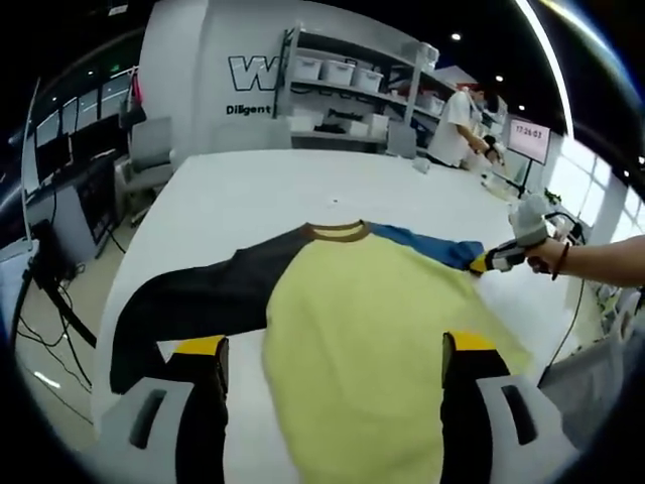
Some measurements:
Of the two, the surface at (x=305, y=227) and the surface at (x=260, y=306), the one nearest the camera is the surface at (x=260, y=306).
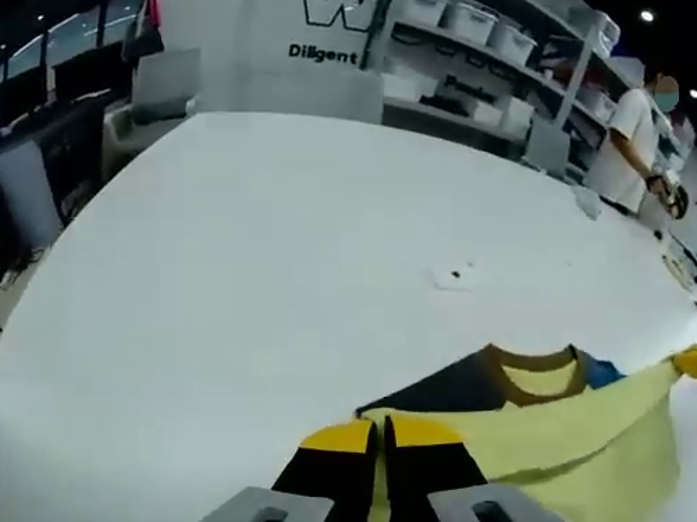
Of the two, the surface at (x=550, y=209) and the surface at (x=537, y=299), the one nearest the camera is the surface at (x=537, y=299).
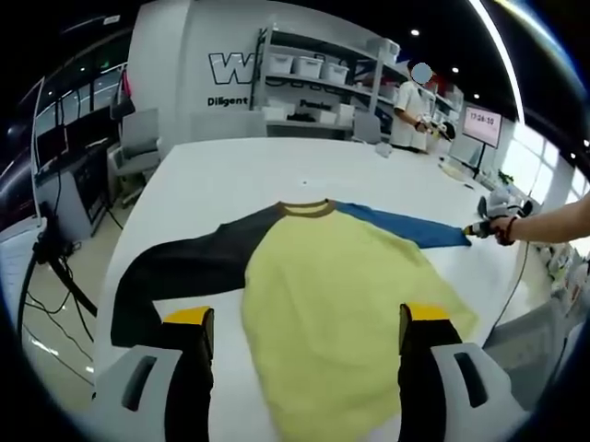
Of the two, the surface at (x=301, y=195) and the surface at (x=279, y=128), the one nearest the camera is the surface at (x=301, y=195).
